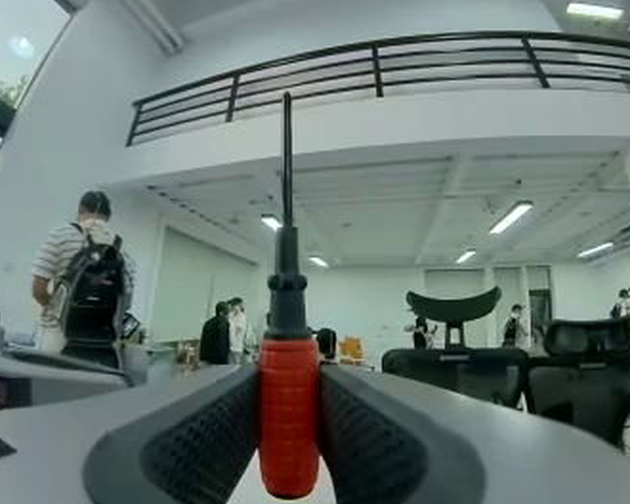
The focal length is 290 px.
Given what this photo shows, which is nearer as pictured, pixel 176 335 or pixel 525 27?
pixel 525 27

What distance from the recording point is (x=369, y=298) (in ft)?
20.119

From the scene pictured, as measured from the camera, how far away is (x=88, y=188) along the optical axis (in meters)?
2.616

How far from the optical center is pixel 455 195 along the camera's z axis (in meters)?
3.205

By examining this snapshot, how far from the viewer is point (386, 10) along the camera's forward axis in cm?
263.2

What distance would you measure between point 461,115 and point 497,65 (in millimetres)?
898

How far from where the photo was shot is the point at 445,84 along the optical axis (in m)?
2.236

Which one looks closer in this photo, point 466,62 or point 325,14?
point 466,62

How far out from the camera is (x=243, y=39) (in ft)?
10.072

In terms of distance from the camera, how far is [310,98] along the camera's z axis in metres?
2.526

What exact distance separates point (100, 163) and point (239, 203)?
186.5 cm

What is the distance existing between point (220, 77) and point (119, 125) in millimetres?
1451

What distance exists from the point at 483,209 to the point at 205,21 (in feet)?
15.449

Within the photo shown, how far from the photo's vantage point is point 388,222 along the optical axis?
14.366ft

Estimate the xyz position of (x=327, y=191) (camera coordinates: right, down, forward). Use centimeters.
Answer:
(15.6, -72.7, 344.3)

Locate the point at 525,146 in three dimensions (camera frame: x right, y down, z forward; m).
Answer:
(1.727, -0.809, 1.972)

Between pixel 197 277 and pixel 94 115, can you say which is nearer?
pixel 94 115

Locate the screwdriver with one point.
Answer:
(287, 411)
